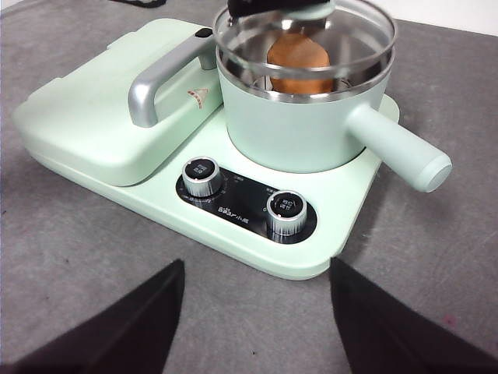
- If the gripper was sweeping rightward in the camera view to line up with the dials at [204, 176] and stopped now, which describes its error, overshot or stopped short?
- overshot
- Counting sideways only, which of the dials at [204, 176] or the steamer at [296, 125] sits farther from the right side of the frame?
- the dials
